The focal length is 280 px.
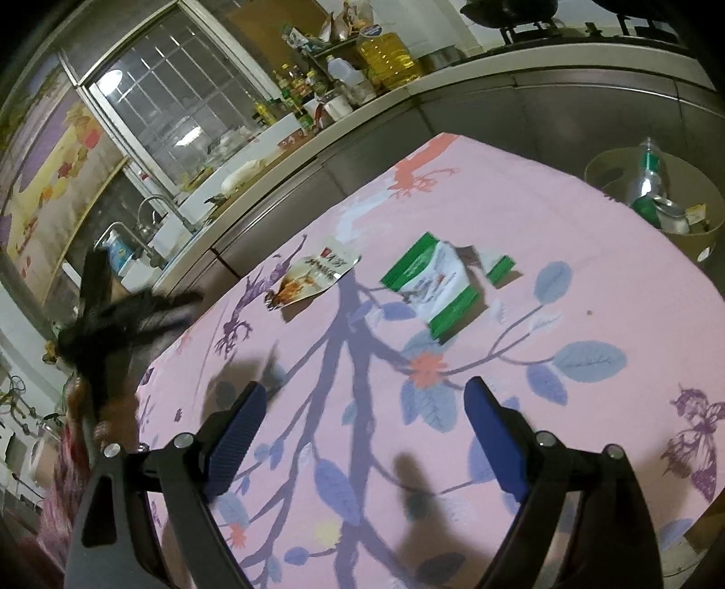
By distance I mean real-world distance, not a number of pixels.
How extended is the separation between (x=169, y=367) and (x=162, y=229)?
0.802 metres

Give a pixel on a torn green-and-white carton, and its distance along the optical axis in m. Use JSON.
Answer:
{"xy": [434, 285], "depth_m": 0.199}

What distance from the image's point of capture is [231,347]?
1.220 feet

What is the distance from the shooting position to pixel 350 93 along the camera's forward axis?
0.805m

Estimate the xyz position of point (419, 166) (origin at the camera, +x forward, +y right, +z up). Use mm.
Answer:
(401, 88, 232)

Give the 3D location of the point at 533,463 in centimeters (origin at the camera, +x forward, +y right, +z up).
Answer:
(6.1, 4.9, -4.5)

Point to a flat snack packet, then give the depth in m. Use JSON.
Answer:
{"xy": [313, 276], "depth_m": 0.346}

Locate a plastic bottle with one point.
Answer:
(648,177)

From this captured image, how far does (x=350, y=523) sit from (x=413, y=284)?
0.182 metres

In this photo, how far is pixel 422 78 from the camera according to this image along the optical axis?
574 mm

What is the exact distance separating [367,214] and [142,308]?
315mm

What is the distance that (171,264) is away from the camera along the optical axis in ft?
2.282

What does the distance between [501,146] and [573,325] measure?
2.117ft

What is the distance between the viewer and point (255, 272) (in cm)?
53.2

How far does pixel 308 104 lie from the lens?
0.955m

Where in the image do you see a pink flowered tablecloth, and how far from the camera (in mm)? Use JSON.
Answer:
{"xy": [566, 253], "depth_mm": 165}

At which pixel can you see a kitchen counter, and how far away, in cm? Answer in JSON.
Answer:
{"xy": [329, 137], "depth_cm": 65.1}

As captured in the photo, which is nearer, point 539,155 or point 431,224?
point 431,224

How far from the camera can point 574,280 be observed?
15.1 centimetres

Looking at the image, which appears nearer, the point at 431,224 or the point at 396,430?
the point at 396,430

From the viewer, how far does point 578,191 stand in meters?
0.178

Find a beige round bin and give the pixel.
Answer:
(693,181)

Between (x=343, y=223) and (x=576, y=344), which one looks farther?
(x=343, y=223)
